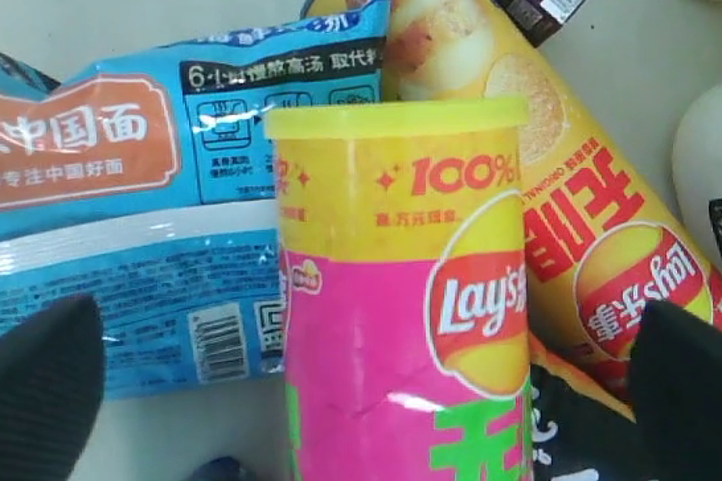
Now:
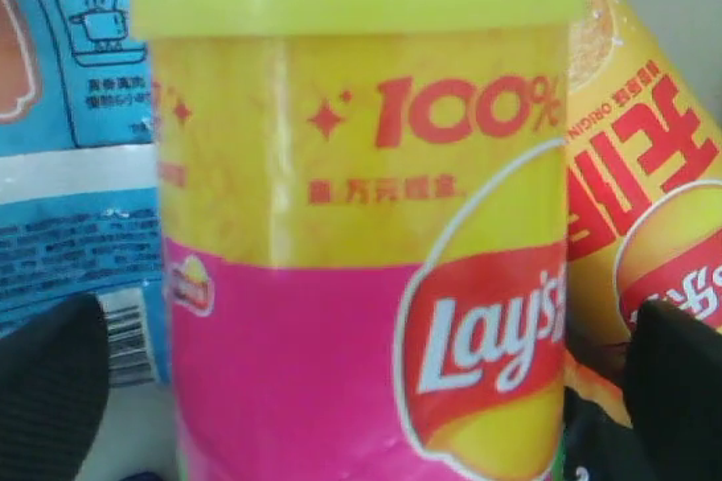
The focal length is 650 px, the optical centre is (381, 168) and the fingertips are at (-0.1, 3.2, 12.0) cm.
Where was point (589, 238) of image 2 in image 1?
[554, 264]
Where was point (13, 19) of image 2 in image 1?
[168, 121]
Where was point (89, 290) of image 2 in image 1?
[204, 304]
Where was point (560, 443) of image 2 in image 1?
[526, 379]
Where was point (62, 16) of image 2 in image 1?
[199, 119]
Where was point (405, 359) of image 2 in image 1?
[430, 315]
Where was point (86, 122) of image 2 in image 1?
[209, 186]
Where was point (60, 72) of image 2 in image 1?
[194, 154]
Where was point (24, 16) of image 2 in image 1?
[175, 119]
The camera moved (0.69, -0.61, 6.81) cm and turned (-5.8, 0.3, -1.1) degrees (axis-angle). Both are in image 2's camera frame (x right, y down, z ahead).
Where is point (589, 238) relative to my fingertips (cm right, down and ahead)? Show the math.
In image 1: (554, 264)
Lens distortion: small
With the camera's turn undone = (554, 264) rotated by (5.8, -0.3, 1.1) degrees = (547, 201)
Shift in x = 547 − 589 = -42 px
Pixels from centre = 547 − 381 = 166 px
Depth = (focal length × move right − pixels from centre × move ahead) ÷ shift = (650 × 0.69 − 166 × 6.81) ÷ (-42) = (448.5 − 1130.46) ÷ (-42) = -681.96 ÷ (-42) = 16.2 cm
Right of the camera = (x − centre x) × depth ÷ focal length = (589 − 381) × 16.2 ÷ 650 = 5.2 cm
Down from the camera = (y − centre y) × depth ÷ focal length = (238 − 168) × 16.2 ÷ 650 = 1.7 cm
Offset = (right, down, depth) − fingertips = (5.2, 1.7, 16.2) − (-0.1, 3.2, 12.0) = (5.3, -1.5, 4.2) cm
Between the fingers? no
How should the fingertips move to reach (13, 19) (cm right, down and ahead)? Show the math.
In image 1: (168, 121)
Lens distortion: small
With the camera's turn undone = (168, 121) rotated by (5.8, -0.3, 1.1) degrees = (163, 50)
Shift in x = 163 − 13 = 150 px
Pixels from centre = 163 − 381 = -218 px
Depth = (focal length × move right − pixels from centre × move ahead) ÷ shift = (650 × 0.69 − (-218) × 6.81) ÷ 150 = (448.5 − (-1484.58)) ÷ 150 = 1933.08 ÷ 150 = 12.9 cm
Right of the camera = (x − centre x) × depth ÷ focal length = (13 − 381) × 12.9 ÷ 650 = -7.3 cm
Down from the camera = (y − centre y) × depth ÷ focal length = (19 − 168) × 12.9 ÷ 650 = -3.0 cm
Offset = (right, down, depth) − fingertips = (-7.3, -3.0, 12.9) − (-0.1, 3.2, 12.0) = (-7.2, -6.2, 0.9) cm
Between the fingers? no
